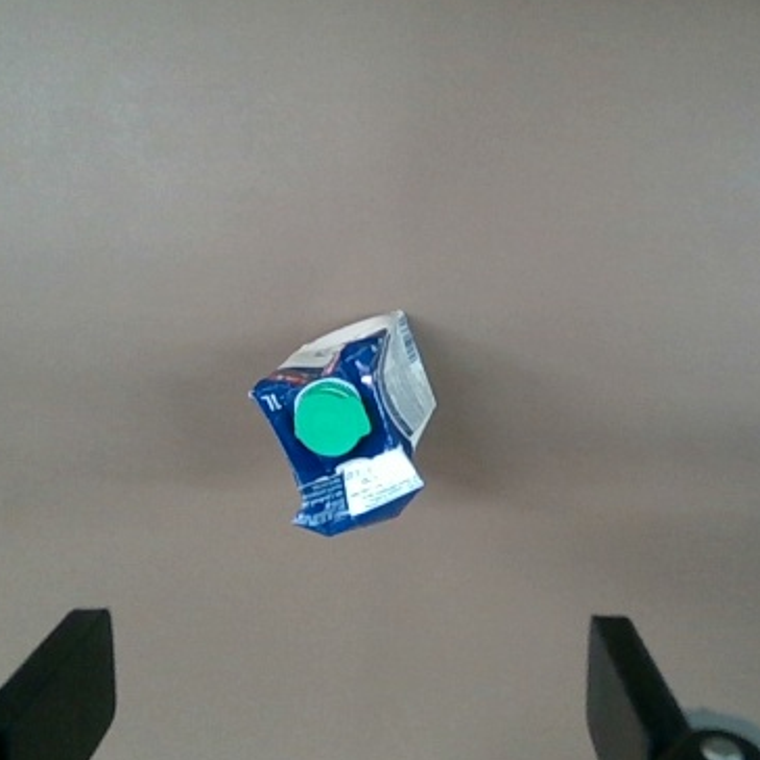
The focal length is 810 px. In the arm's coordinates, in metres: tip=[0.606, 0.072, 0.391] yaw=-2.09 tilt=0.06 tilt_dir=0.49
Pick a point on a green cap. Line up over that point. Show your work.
Green cap: at (330, 412)
Where the gripper would land: (415, 396)
Gap right in the image: about -0.032 m
Gap up in the image: about 0.013 m
Image right, in the arm's axes = (cos(yaw), sin(yaw)) = (cos(-2.09), sin(-2.09)) = (-0.496, -0.868)
Image up, in the arm's axes = (-sin(yaw), cos(yaw)) = (0.868, -0.496)
Move = gap right * image right + gap up * image up = -0.032 * (-0.496, -0.868) + 0.013 * (0.868, -0.496) = (0.027, 0.021) m
Goal = tip + move = (0.606, 0.072) + (0.027, 0.021) = (0.633, 0.093) m
Distance to move = sqrt(0.027^2 + 0.021^2) = 0.034 m
Lined up before moving (within 0.02 m)? 0.034 >= 0.02, so no
